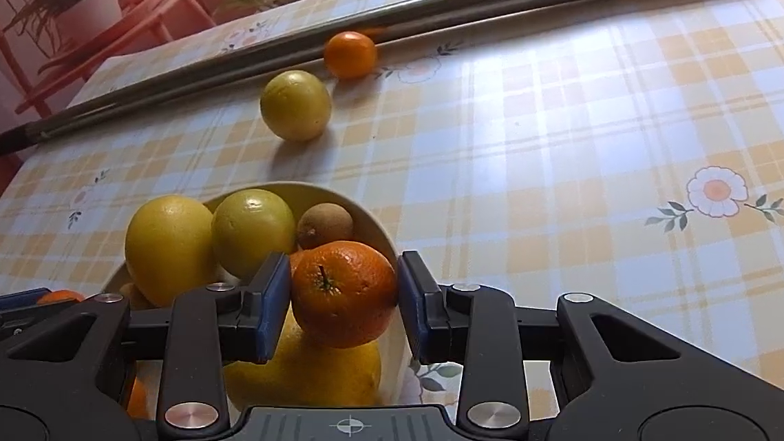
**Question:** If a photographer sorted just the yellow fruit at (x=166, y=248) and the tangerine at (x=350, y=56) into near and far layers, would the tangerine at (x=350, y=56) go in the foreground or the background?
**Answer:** The background.

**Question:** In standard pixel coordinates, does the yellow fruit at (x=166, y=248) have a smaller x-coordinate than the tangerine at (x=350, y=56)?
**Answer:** Yes.

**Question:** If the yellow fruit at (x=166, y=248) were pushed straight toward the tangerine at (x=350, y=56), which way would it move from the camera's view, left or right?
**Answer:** Right.

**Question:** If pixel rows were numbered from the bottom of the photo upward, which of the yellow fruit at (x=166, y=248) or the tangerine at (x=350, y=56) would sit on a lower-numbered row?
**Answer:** The yellow fruit.

